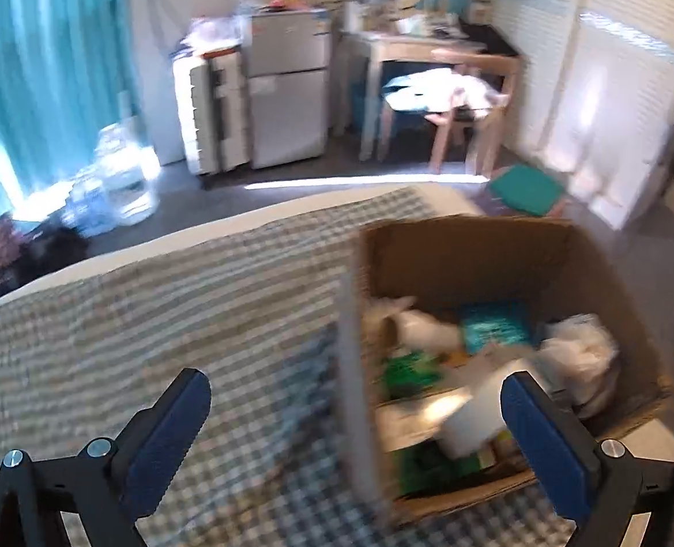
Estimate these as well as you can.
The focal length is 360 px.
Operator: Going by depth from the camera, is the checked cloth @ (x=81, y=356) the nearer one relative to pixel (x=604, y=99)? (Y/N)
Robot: Y
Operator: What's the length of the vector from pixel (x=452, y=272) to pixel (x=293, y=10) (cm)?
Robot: 154cm
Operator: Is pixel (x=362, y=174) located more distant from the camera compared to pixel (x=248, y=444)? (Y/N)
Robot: Y
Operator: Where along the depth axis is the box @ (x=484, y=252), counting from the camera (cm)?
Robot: 33cm
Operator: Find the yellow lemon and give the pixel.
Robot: No yellow lemon in view, so I can't say.
